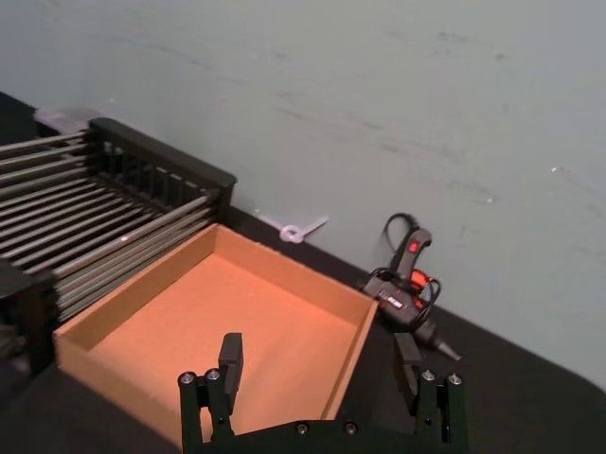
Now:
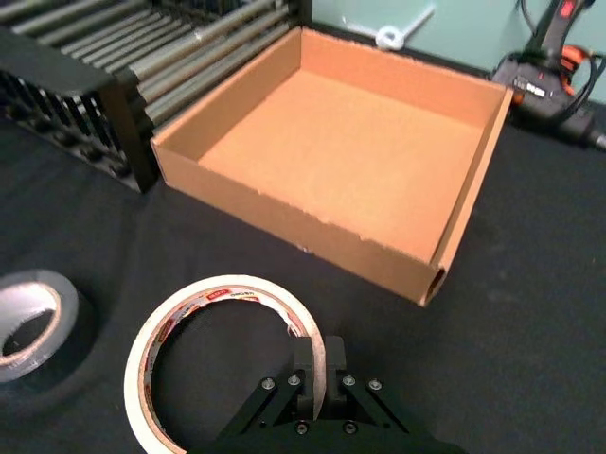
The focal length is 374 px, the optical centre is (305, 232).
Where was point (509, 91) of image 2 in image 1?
[375, 302]
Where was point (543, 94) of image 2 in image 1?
[400, 305]
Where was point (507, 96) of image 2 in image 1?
[374, 306]
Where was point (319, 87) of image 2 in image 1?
[226, 273]
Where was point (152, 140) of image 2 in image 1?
[54, 331]
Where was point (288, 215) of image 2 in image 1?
[173, 418]
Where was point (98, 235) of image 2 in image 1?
out of view
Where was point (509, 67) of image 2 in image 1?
[377, 281]
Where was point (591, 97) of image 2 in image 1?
[438, 304]
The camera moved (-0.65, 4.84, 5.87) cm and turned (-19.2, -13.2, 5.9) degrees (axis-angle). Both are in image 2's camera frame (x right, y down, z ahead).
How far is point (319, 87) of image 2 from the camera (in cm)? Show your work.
Match in image 1: (226, 273)
Lens distortion: small
Without the rotation = (226, 273) rotated by (19.2, 13.2, -5.9) degrees = (311, 150)
Disparity in y = 150 − 87 = 63 px
Pixels from centre = 150 − 232 = -82 px
Depth = (focal length × move down − pixels from centre × move ahead) ÷ disparity = (374 × 4.84 − (-82) × 5.87) ÷ 63 = (1810.16 − (-481.34)) ÷ 63 = 2291.5 ÷ 63 = 36.4 cm
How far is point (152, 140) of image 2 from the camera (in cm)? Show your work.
Match in image 1: (54, 331)
Lens distortion: small
Without the rotation = (54, 331) rotated by (19.2, 13.2, -5.9) degrees = (174, 217)
Disparity in y = 217 − 140 = 77 px
Pixels from centre = 217 − 232 = -15 px
Depth = (focal length × move down − pixels from centre × move ahead) ÷ disparity = (374 × 4.84 − (-15) × 5.87) ÷ 77 = (1810.16 − (-88.05)) ÷ 77 = 1898.21 ÷ 77 = 24.7 cm
